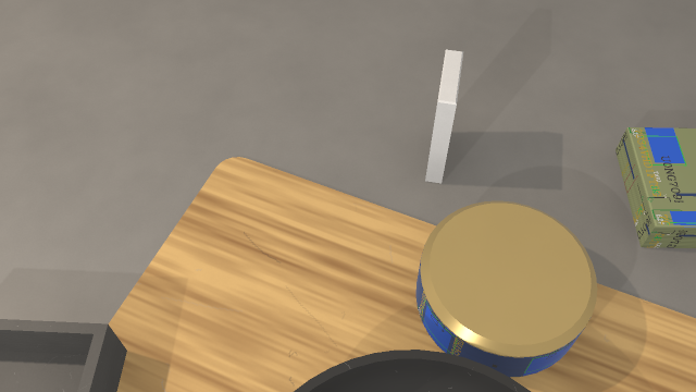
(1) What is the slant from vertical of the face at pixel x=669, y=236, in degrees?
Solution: around 0 deg
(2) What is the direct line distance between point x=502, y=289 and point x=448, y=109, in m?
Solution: around 0.09 metres
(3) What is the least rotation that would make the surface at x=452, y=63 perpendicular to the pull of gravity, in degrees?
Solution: around 0 deg
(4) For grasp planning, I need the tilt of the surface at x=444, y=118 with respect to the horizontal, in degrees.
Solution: around 90 deg
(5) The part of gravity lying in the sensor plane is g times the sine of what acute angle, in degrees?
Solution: around 35 deg
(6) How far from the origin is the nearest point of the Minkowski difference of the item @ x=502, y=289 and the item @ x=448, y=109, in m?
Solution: around 0.04 metres
